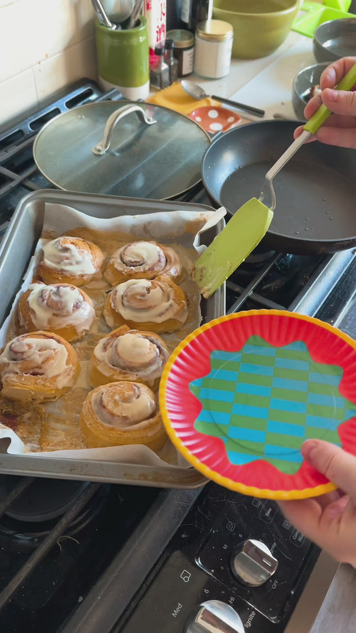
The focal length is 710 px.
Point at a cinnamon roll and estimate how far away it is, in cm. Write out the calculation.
Pixel: (122, 416)
Endpoints: (80, 413), (161, 420)
Size in the image = √((161 - 80)² + (420 - 413)²) = 81 px
True size ≈ 9.5 cm
Depth = focal length · true size / size in the image = 710 · 9.5 / 81 = 83.3 cm
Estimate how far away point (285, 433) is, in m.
0.744
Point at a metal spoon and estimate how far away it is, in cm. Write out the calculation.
Pixel: (203, 95)
Endpoints: (180, 84), (263, 114)
Size in the image = √((263 - 180)² + (114 - 84)²) = 88 px
True size ≈ 15.5 cm
Depth = focal length · true size / size in the image = 710 · 15.5 / 88 = 125.1 cm
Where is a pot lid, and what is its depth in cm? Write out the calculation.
Pixel: (122, 151)
Endpoints: (33, 147), (203, 153)
Size in the image = √((203 - 33)² + (153 - 147)²) = 170 px
True size ≈ 26.2 cm
Depth = focal length · true size / size in the image = 710 · 26.2 / 170 = 109.4 cm
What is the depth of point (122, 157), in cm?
109.1
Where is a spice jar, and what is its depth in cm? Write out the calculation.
Pixel: (212, 49)
Endpoints: (210, 78), (216, 20)
Size in the image = √((216 - 210)² + (78 - 20)²) = 58 px
True size ≈ 10.4 cm
Depth = focal length · true size / size in the image = 710 · 10.4 / 58 = 127.3 cm
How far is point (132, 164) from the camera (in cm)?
108.4
